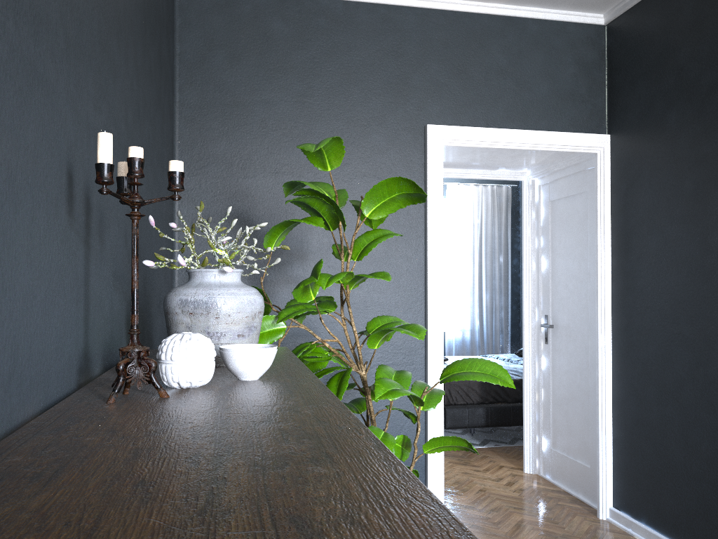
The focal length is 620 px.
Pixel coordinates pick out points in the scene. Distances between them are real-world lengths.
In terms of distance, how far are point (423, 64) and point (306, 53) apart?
67cm

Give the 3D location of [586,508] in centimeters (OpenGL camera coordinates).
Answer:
(141, -142, -386)

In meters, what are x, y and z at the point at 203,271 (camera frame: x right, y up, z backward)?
(-0.37, 0.02, -1.49)

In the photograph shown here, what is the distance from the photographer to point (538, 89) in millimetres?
3651

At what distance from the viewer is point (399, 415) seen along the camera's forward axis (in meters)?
3.45

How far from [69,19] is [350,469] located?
993mm

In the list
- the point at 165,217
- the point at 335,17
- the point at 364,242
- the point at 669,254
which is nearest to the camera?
the point at 364,242

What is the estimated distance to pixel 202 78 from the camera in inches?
128

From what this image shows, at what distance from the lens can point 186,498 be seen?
1.78 feet

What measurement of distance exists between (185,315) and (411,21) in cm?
266

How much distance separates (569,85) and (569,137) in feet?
1.04

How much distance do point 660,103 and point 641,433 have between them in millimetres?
1773

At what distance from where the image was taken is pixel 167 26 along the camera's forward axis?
2.91 m

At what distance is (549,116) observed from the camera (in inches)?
144

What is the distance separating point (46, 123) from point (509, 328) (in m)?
7.96

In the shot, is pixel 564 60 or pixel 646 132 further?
pixel 564 60

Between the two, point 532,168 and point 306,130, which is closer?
point 306,130

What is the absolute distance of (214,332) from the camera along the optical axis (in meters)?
1.44

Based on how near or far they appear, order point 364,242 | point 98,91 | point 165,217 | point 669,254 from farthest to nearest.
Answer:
point 669,254 → point 165,217 → point 364,242 → point 98,91

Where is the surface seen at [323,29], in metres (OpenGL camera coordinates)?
(-0.19, 1.37, -3.40)

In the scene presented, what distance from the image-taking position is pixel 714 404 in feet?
9.49

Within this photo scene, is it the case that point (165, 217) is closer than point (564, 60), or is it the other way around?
point (165, 217)

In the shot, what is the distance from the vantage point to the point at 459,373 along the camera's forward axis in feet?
7.18
